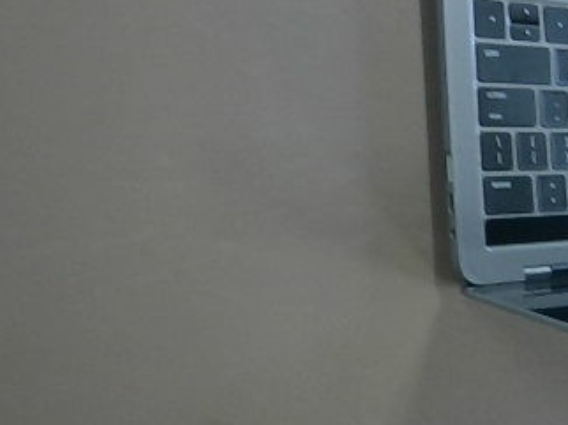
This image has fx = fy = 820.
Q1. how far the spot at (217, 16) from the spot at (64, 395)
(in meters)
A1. Just about 0.141 m.

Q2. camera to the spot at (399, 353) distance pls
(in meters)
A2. Close to 0.323 m.

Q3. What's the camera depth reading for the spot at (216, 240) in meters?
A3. I'd estimate 0.294 m.

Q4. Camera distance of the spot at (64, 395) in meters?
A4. Its depth is about 0.270 m.

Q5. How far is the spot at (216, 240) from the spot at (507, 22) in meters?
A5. Roughly 0.158 m.

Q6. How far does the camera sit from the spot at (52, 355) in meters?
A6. Depth: 0.269 m.

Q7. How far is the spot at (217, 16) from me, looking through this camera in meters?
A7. 0.299 m.

